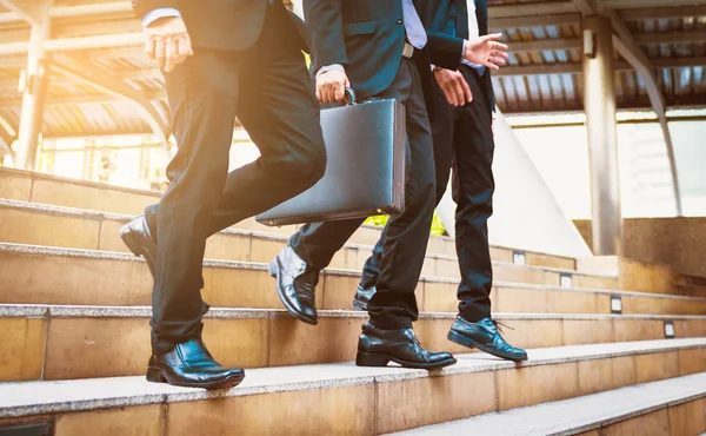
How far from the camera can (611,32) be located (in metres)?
9.65

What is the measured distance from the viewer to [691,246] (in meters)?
11.2

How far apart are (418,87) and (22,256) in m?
1.35

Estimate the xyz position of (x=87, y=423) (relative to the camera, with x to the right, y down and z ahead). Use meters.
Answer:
(-0.52, 0.40, 1.26)

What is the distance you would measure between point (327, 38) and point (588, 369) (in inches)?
75.5

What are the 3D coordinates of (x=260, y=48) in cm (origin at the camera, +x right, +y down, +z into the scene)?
(-24, -45, 171)

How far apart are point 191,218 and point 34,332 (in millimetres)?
477

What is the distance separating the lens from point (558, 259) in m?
6.15

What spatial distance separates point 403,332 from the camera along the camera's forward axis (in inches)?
81.9

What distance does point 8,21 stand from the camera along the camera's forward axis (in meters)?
12.7

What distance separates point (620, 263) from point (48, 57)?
10670 millimetres

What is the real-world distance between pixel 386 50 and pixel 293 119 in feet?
1.83

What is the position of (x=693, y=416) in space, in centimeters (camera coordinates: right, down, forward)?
(155, 90, 295)

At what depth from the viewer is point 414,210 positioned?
2111mm

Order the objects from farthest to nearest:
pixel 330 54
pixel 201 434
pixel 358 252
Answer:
pixel 358 252
pixel 330 54
pixel 201 434

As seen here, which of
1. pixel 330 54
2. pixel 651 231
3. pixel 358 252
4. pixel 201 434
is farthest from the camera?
pixel 651 231

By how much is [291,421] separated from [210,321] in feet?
1.45

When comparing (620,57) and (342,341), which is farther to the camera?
(620,57)

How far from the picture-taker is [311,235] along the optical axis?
2291mm

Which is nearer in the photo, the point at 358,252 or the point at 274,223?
the point at 274,223

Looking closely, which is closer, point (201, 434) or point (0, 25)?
point (201, 434)

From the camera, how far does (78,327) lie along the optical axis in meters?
1.65

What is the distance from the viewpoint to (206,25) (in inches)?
62.0
